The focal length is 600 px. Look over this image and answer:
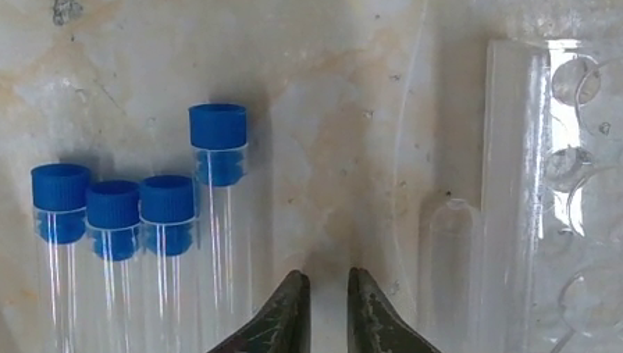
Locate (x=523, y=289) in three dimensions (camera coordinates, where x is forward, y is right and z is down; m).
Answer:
(0.144, 0.052, 0.028)

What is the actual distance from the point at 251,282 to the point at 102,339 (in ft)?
0.148

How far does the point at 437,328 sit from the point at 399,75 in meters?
0.064

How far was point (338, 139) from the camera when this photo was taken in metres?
0.140

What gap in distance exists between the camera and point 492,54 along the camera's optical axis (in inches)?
5.14

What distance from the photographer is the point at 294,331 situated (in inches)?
4.23

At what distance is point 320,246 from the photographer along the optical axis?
148 mm

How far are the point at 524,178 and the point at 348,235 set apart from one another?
1.72 inches

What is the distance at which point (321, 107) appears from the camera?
0.139 metres

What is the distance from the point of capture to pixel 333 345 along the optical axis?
155 millimetres

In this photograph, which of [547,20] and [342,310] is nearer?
[547,20]

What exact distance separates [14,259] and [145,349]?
4.1 cm

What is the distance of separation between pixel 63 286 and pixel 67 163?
3.4cm

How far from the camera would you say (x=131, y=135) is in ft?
0.479

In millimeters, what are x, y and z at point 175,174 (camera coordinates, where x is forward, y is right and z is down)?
(148, -33, 0)

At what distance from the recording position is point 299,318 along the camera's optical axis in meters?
0.119

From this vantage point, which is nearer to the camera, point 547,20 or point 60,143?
point 547,20

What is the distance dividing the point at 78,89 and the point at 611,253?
0.433ft

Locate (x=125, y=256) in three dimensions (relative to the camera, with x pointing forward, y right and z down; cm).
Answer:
(14.7, -4.4, 1.9)

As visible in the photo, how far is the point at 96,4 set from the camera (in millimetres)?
139
